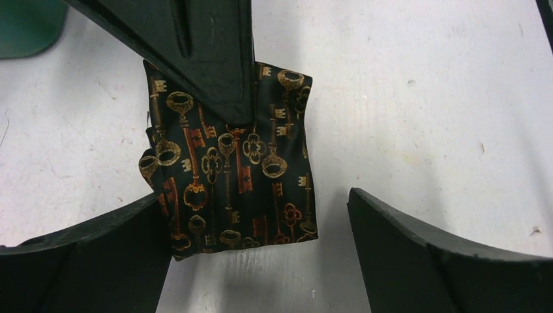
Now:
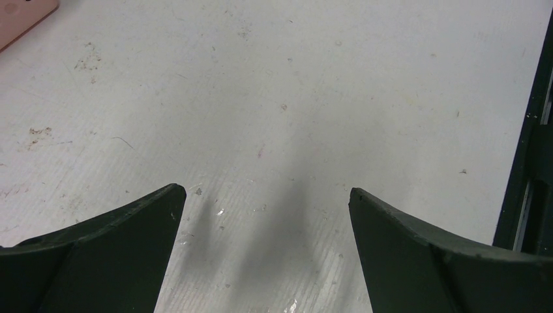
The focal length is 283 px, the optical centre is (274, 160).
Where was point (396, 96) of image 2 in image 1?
[389, 158]
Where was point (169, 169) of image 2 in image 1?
out of view
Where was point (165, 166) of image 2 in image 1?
out of view
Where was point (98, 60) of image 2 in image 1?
out of view
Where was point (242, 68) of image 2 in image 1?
hidden
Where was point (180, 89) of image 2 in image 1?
hidden
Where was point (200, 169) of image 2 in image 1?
out of view
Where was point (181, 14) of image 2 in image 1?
[68, 167]
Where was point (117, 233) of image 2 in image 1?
on the gripper
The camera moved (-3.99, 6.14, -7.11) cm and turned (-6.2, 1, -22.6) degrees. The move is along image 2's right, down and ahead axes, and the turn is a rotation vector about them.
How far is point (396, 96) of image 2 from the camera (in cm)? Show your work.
Match in image 1: (389, 158)
Lens distortion: small
With the camera's turn undone = (389, 158) rotated by (6.2, -1, 22.6) degrees = (381, 171)
Parallax in y = 171 - 96 = 75 px
Pixels from centre = 171 - 160 = 11 px
Depth = (focal length * move down - pixels from centre * move ahead) / parallax = (283 * 6.14 - 11 * (-7.11)) / 75 = (1737.62 - (-78.21)) / 75 = 1815.83 / 75 = 24.2 cm
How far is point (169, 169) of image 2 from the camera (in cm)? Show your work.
Match in image 1: out of view, so can't triangulate
Depth by eye ~ 21.0 cm
